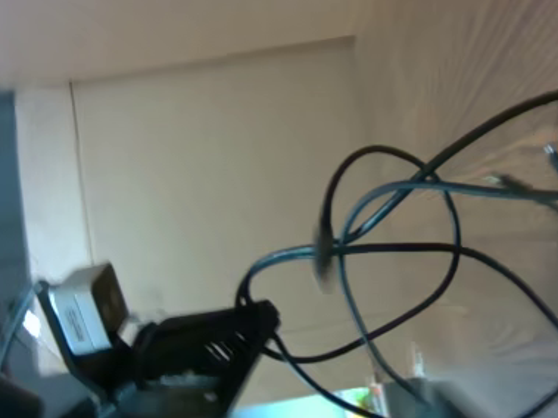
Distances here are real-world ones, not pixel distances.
* **spatial distance point (377, 326) to point (418, 330):** 97 millimeters
* **point (418, 330) depth from viewpoint:** 963 millimeters
* **line length point (202, 224) to point (314, 117):** 345 millimeters
* **true distance point (242, 189) to point (180, 149):** 165 millimeters
* **point (377, 326) distance from lens:** 1027 millimeters
* **camera depth of point (180, 149):** 1093 millimeters
